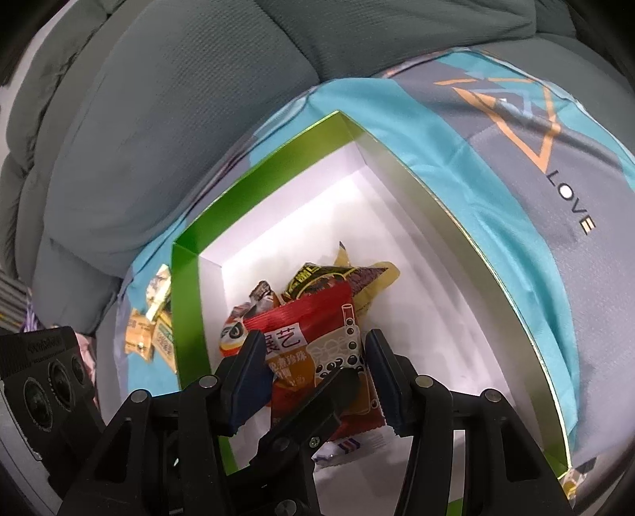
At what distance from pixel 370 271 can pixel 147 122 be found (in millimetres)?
386

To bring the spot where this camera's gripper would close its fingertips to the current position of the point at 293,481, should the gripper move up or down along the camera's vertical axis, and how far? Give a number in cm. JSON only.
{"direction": "down", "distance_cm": 2.7}

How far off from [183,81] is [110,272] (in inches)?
19.24

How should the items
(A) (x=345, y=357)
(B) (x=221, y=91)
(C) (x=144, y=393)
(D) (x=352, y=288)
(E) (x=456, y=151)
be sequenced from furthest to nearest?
(B) (x=221, y=91), (E) (x=456, y=151), (D) (x=352, y=288), (A) (x=345, y=357), (C) (x=144, y=393)

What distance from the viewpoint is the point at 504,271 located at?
0.142m

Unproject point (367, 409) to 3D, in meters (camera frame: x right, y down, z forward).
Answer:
(0.026, 0.069, 0.106)

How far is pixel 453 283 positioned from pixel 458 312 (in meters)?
0.020

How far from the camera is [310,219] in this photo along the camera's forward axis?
0.222 meters

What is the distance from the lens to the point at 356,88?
0.821 feet

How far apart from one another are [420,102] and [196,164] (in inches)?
13.33

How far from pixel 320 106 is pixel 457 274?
0.932ft

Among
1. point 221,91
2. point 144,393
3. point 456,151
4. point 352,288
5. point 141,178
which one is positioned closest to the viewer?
point 144,393

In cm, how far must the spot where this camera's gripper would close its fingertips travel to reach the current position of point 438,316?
8.2

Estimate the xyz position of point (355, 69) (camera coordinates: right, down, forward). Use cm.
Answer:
(6.6, -32.9, 29.5)

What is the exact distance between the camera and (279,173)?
0.639 ft

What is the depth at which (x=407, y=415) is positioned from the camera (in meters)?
0.064

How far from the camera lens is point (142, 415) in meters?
0.052

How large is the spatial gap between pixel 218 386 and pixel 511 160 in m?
0.256

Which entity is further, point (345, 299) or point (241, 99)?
point (241, 99)

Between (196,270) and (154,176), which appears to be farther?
(154,176)

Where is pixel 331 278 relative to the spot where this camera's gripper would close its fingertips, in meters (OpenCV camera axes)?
(0.008, -0.032, 0.010)

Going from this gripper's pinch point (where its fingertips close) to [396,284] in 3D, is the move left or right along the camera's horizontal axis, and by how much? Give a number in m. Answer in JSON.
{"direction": "right", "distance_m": 0.056}

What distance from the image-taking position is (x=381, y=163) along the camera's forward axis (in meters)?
0.158

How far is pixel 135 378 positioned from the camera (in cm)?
32.4

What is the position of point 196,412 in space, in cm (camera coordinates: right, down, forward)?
(-3.6, 4.3, 5.9)

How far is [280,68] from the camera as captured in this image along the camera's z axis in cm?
28.3

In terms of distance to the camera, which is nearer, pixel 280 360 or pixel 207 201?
pixel 280 360
